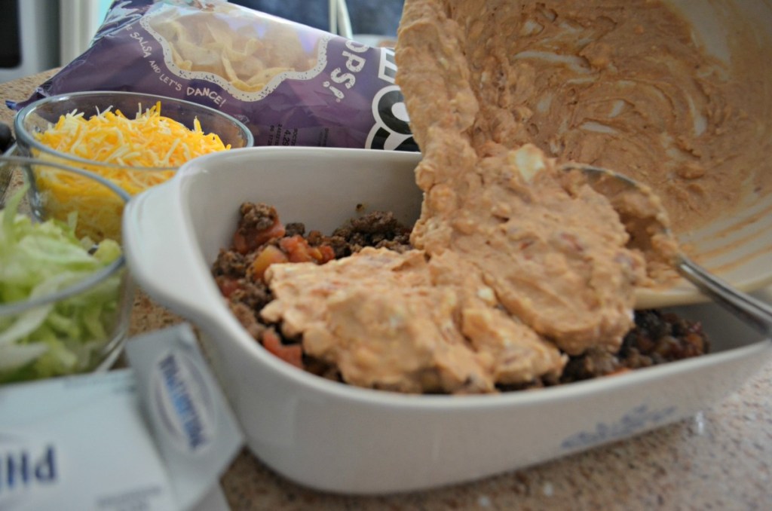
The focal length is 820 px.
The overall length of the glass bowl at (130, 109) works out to 0.126 meters.
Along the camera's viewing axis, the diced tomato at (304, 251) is 0.362 meters out.
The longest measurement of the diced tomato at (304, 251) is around 0.025 meters.
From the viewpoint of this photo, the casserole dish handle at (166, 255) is 0.278 meters away.
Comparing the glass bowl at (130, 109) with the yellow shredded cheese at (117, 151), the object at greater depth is the glass bowl.
